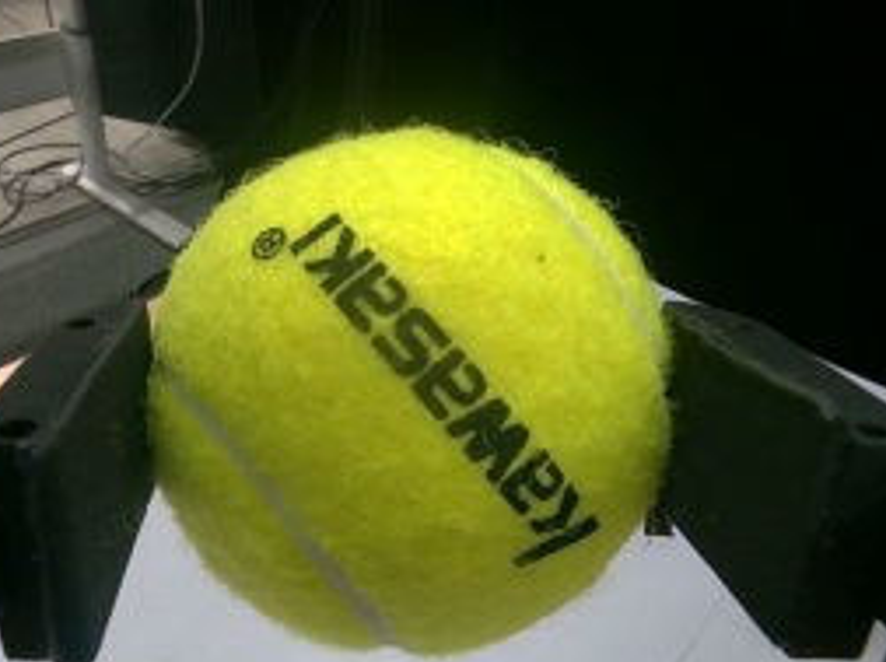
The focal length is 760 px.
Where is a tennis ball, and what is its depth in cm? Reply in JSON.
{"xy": [407, 408], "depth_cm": 8.8}
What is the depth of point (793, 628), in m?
0.08
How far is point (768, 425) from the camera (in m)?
0.09
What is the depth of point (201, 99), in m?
1.90
